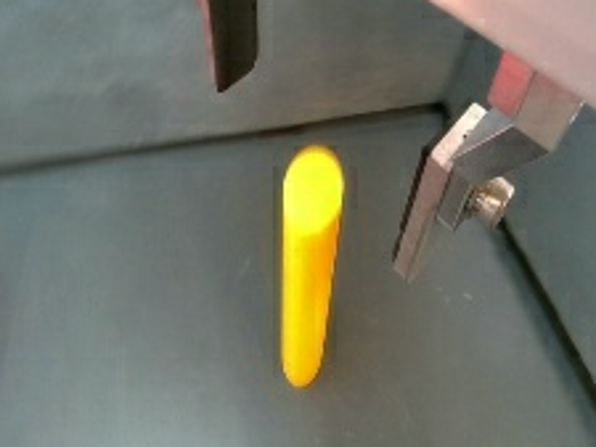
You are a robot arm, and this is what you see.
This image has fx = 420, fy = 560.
Q: Is the slim orange-yellow peg more than 1.6 inches in width? (Y/N)
A: N.
Q: Depth estimate for the slim orange-yellow peg, please.
A: 6.3 inches.
